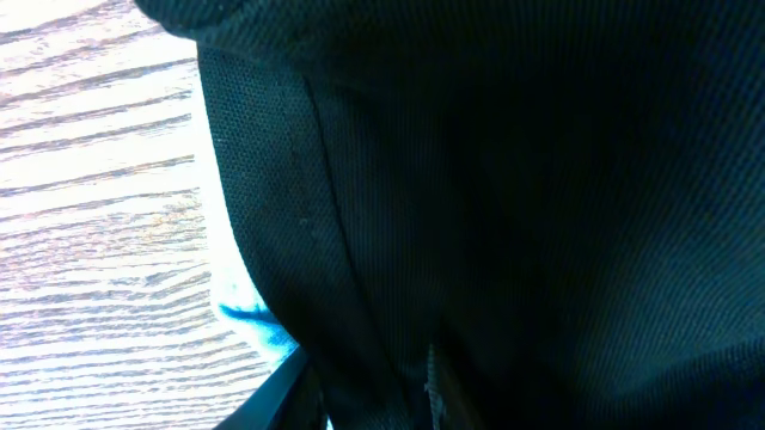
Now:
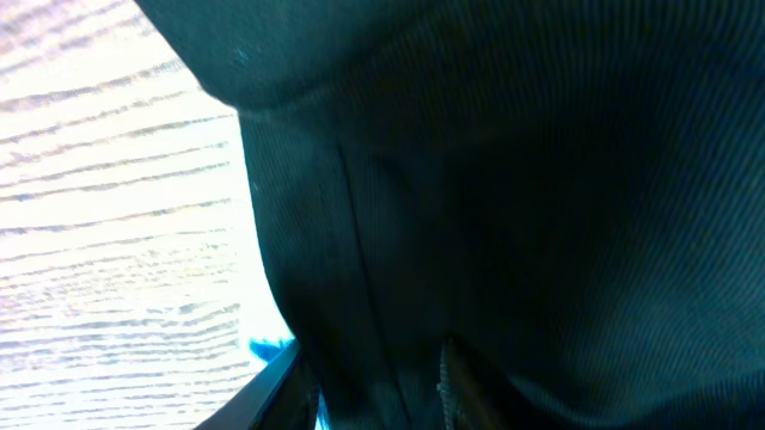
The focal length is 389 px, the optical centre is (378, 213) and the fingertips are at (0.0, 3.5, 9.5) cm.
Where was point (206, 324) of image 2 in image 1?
[175, 295]
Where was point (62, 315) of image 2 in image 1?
[20, 288]
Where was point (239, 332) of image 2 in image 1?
[211, 304]
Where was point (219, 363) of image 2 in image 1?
[191, 338]
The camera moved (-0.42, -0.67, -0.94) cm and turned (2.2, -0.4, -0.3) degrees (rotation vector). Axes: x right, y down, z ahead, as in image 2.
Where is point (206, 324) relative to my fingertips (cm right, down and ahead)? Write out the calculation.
In image 1: (175, 295)
Lens distortion: small
With the camera's turn undone = (175, 295) rotated by (-2.2, 0.4, 0.3) degrees = (176, 309)
Disparity in x = 176 - 206 = -30 px
Pixels from centre = 176 - 378 = -202 px
Depth = (focal length · move right - pixels from centre · move ahead) / disparity = (389 · (-0.42) - (-202) · (-0.94)) / (-30) = (-163.38 - 189.88) / (-30) = -353.26 / (-30) = 11.8 cm
Right of the camera = (x - centre x) · depth / focal length = (206 - 378) · 11.8 / 389 = -5.2 cm
Down from the camera = (y - centre y) · depth / focal length = (324 - 213) · 11.8 / 389 = 3.4 cm
From the fingertips = (right, down, depth) - fingertips = (-5.2, 3.4, 11.8) - (0.0, 3.5, 9.5) = (-5.2, -0.1, 2.3) cm
Between the fingers? no
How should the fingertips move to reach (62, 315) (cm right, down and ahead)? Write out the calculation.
In image 1: (20, 288)
Lens distortion: small
With the camera's turn undone = (20, 288) rotated by (-2.2, 0.4, 0.3) degrees = (22, 301)
Disparity in x = 22 - 62 = -40 px
Pixels from centre = 22 - 378 = -356 px
Depth = (focal length · move right - pixels from centre · move ahead) / disparity = (389 · (-0.42) - (-356) · (-0.94)) / (-40) = (-163.38 - 334.64) / (-40) = -498.02 / (-40) = 12.5 cm
Right of the camera = (x - centre x) · depth / focal length = (62 - 378) · 12.5 / 389 = -10.2 cm
Down from the camera = (y - centre y) · depth / focal length = (315 - 213) · 12.5 / 389 = 3.3 cm
From the fingertips = (right, down, depth) - fingertips = (-10.2, 3.3, 12.5) - (0.0, 3.5, 9.5) = (-10.2, -0.2, 3.0) cm
Between the fingers? no
